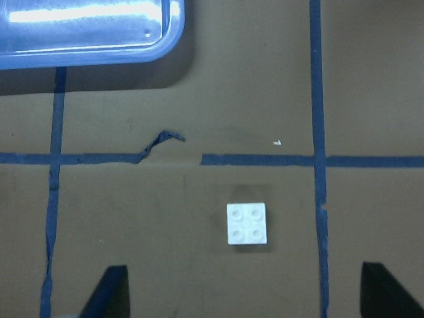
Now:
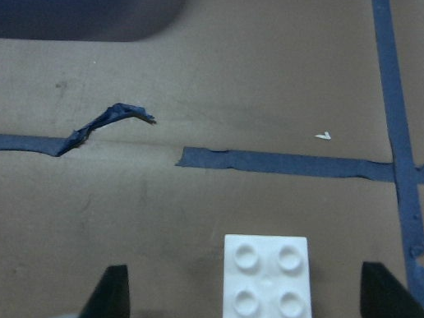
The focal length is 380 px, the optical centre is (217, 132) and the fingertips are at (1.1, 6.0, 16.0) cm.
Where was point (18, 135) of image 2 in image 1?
[112, 153]
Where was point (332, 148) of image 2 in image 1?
[282, 149]
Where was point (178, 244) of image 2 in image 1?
[204, 206]
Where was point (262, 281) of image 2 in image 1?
[244, 225]
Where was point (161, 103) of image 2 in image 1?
[187, 128]
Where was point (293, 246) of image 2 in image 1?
[258, 208]
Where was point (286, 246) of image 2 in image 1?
[254, 209]
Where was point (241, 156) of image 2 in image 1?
[233, 157]
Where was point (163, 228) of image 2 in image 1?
[196, 199]
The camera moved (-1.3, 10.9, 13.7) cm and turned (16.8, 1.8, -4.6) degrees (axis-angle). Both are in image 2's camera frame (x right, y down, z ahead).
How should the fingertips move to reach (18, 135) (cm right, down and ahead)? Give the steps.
Same point in image 1: (112, 153)
Lens distortion: small
Without the rotation = (112, 153) rotated by (-16.8, -1.8, 4.6) degrees = (86, 261)
Parallax in y = 261 − 135 = 126 px
Pixels from centre = 261 − 132 = 129 px
Depth = (focal length × move down − pixels from centre × move ahead) ÷ parallax = (380 × 10.9 − 129 × 13.7) ÷ 126 = (4142 − 1767.3) ÷ 126 = 2374.7 ÷ 126 = 18.8 cm
Right of the camera = (x − centre x) × depth ÷ focal length = (18 − 217) × 18.8 ÷ 380 = -9.8 cm
Down from the camera = (y − centre y) × depth ÷ focal length = (135 − 132) × 18.8 ÷ 380 = 0.1 cm
From the fingertips = (right, down, depth) − fingertips = (-9.8, 0.1, 18.8) − (1.1, 6.0, 16.0) = (-10.9, -5.9, 2.8) cm
Would the fingertips close on that exact spot? no
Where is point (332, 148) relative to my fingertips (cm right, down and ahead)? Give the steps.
Same point in image 1: (282, 149)
Lens distortion: small
Without the rotation = (282, 149) rotated by (-16.8, -1.8, 4.6) degrees = (267, 270)
Parallax in y = 270 − 148 = 122 px
Pixels from centre = 270 − 132 = 138 px
Depth = (focal length × move down − pixels from centre × move ahead) ÷ parallax = (380 × 10.9 − 138 × 13.7) ÷ 122 = (4142 − 1890.6) ÷ 122 = 2251.4 ÷ 122 = 18.5 cm
Right of the camera = (x − centre x) × depth ÷ focal length = (332 − 217) × 18.5 ÷ 380 = 5.6 cm
Down from the camera = (y − centre y) × depth ÷ focal length = (148 − 132) × 18.5 ÷ 380 = 0.8 cm
From the fingertips = (right, down, depth) − fingertips = (5.6, 0.8, 18.5) − (1.1, 6.0, 16.0) = (4.5, -5.2, 2.5) cm
Would the fingertips close on that exact spot? no
